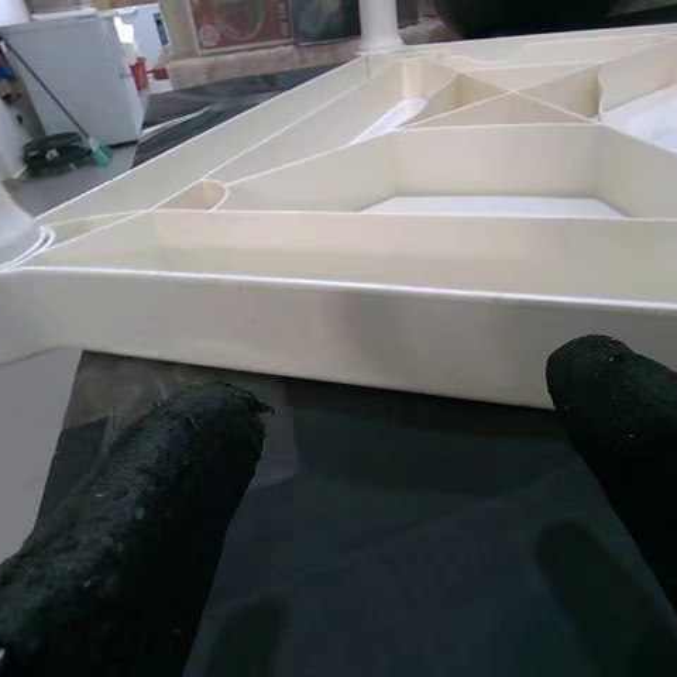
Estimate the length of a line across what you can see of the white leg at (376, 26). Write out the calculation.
Real size: about 3.6 cm
Edges: (361, 26), (397, 26)
Size in the image = 397 - 361 = 36 px
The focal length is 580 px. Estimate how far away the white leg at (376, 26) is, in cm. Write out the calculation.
Distance = focal length * real size / size in the image = 580 * 3.6 / 36 = 58.0 cm
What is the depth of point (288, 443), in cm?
15.7
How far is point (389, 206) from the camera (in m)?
0.303
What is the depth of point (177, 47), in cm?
104.0
